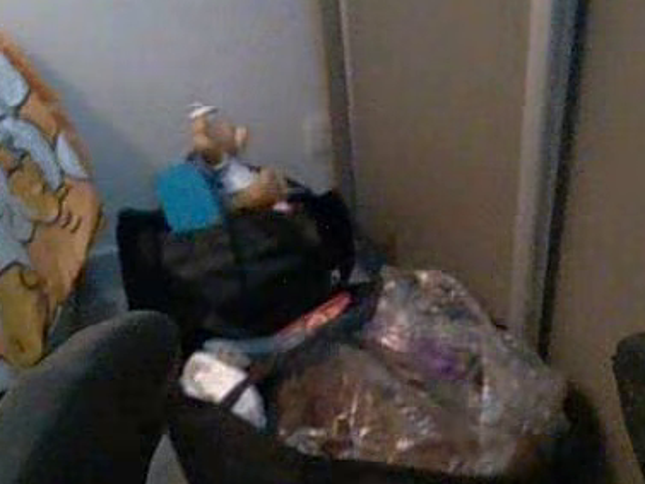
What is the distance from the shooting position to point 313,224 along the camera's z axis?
110.0cm

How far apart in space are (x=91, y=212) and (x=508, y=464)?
2.542 feet

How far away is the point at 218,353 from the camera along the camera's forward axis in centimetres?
85.4

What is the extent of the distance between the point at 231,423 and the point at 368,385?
0.15 metres

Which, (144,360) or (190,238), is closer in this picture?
(144,360)

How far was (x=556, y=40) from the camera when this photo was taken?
0.62 meters

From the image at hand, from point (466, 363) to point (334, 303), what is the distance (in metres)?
0.26

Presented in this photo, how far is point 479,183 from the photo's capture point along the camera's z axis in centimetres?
81.3

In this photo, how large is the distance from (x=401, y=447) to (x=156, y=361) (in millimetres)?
603

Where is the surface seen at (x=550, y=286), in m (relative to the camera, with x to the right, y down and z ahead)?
(0.250, 0.049, 0.760)

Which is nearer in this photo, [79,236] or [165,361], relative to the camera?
[165,361]

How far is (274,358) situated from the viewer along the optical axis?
2.796 feet

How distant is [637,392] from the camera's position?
93mm

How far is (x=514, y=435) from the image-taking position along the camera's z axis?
2.160 feet

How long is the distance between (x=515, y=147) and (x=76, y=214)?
0.69m

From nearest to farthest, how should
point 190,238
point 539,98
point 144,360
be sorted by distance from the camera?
point 144,360 → point 539,98 → point 190,238

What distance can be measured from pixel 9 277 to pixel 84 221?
0.28 m

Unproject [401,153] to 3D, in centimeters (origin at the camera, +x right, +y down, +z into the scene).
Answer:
(11.6, -12.9, 103.3)

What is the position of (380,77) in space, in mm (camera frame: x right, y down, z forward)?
(86, -240, 1044)

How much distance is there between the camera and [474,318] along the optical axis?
722 mm

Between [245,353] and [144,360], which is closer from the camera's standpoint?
[144,360]

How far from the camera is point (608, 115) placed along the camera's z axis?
1.997 feet

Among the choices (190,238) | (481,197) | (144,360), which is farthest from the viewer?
(190,238)
